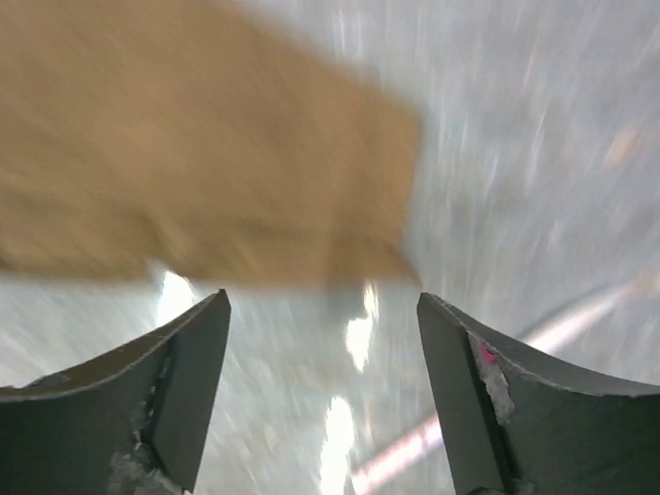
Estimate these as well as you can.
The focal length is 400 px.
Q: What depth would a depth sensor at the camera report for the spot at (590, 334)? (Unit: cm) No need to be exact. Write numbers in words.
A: twenty-eight centimetres
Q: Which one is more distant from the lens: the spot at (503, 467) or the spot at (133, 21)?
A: the spot at (133, 21)
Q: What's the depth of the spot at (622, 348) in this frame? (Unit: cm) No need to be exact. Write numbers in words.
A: twenty-eight centimetres
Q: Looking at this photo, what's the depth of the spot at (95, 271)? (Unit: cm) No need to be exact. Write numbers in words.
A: twenty-seven centimetres
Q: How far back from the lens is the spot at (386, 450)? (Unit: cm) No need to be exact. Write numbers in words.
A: twenty-eight centimetres
